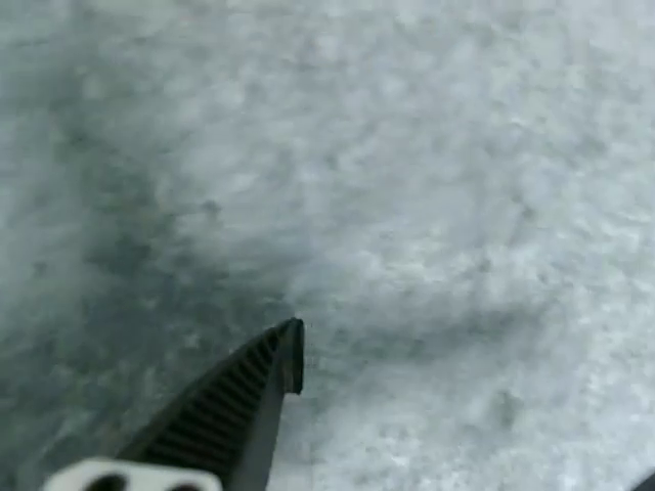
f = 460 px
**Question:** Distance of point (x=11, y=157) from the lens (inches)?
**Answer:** 5.3 inches.

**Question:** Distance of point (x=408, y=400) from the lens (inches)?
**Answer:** 5.1 inches.

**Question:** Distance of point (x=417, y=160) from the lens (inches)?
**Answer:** 5.5 inches.

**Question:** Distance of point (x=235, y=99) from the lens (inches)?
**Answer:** 5.5 inches.

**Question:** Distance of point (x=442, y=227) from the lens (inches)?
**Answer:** 5.3 inches.

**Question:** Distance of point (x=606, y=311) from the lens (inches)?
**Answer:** 5.3 inches.

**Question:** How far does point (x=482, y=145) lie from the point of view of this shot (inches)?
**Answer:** 5.5 inches.

